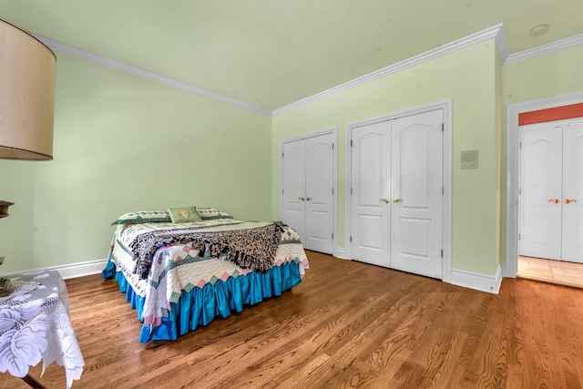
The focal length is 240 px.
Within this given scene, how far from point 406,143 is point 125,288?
367cm

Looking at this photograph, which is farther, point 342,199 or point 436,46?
point 342,199

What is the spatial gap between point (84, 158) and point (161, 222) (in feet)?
3.98

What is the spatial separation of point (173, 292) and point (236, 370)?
0.66 meters

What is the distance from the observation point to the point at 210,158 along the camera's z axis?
4188mm

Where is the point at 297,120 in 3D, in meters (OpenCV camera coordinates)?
(0.11, -1.41, 4.68)

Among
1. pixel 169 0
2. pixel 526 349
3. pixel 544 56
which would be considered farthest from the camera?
pixel 544 56

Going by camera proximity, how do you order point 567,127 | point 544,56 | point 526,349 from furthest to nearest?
point 567,127 → point 544,56 → point 526,349

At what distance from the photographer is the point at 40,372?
141 centimetres

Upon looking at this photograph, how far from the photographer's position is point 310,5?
7.30ft

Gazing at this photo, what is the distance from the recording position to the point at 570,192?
373cm

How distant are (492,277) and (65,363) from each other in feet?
11.0

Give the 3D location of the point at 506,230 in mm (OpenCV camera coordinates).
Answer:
(2650, 439, 3021)

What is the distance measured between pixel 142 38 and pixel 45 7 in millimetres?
787

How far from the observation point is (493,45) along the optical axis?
257cm

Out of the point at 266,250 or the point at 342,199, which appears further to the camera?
the point at 342,199

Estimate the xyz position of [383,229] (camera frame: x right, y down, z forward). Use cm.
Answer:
(128, 49, 343)

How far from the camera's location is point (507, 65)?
3039 millimetres

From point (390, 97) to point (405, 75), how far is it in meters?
0.31

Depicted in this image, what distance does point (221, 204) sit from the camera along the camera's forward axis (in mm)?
4332

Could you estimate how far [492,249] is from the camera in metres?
2.56

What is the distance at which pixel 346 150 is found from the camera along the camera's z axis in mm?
3863

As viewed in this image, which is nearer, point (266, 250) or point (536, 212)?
point (266, 250)
